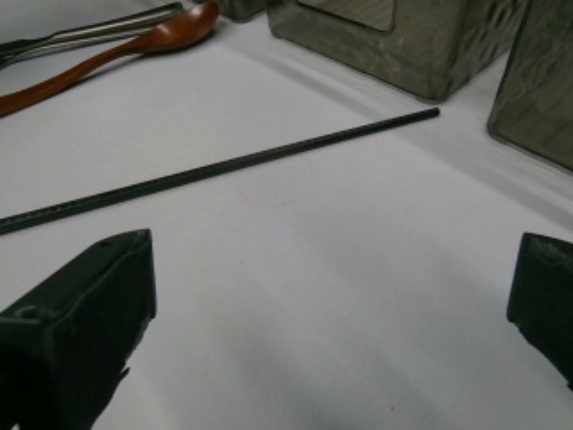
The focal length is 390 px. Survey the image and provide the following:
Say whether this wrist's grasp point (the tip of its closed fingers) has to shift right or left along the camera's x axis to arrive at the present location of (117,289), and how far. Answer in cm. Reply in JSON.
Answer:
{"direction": "left", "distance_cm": 4.1}

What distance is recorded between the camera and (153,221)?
0.19m

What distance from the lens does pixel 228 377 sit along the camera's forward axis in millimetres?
140

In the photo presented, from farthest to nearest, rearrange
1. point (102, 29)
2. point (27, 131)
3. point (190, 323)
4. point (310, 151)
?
point (102, 29)
point (27, 131)
point (310, 151)
point (190, 323)

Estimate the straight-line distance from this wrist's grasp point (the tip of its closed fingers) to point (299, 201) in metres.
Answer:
0.08

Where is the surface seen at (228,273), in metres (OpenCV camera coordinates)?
(-0.025, 0.025, 0.167)

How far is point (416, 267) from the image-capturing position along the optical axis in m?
0.16

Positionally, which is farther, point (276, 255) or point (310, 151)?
point (310, 151)

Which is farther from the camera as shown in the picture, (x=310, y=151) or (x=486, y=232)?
(x=310, y=151)

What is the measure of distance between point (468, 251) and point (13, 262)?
207 mm

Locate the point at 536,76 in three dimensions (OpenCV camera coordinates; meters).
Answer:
(0.110, -0.061, 0.168)

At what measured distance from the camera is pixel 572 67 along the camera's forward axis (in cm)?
15.6

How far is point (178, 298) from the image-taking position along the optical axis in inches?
6.40

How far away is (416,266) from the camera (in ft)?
0.52

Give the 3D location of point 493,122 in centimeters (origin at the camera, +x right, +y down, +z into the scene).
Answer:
(10.5, -4.7, 19.6)

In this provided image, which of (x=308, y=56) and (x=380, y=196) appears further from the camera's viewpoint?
(x=308, y=56)

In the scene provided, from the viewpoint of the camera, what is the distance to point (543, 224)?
0.531ft

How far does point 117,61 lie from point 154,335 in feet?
0.77

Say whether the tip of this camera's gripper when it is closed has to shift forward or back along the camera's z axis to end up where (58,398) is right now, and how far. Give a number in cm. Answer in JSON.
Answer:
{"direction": "back", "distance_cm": 5.6}

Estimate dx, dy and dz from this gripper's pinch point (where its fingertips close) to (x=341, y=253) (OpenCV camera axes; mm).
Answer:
(13, 10, 54)

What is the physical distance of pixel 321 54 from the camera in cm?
26.5

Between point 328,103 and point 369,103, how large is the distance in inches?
0.95

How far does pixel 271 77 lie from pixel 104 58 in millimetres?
128

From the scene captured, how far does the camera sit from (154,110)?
0.25m

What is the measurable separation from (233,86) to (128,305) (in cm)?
20.9

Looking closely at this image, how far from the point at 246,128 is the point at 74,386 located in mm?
185

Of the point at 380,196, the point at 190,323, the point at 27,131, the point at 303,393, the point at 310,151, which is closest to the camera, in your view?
the point at 303,393
